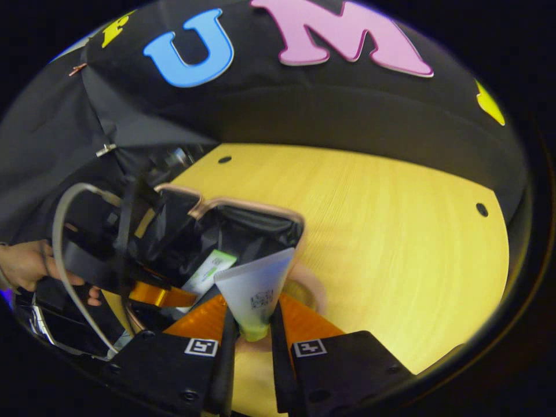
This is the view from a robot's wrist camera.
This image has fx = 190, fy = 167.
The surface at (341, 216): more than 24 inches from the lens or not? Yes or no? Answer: No
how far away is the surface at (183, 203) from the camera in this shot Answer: Roughly 15.3 inches.
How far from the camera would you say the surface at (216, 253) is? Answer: The surface at (216, 253) sits about 14.5 inches away.
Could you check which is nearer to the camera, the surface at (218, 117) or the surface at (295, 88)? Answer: Going with the surface at (295, 88).
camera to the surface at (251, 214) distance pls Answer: The surface at (251, 214) sits about 13.4 inches away.
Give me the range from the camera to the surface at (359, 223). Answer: The depth is 14.0 inches.
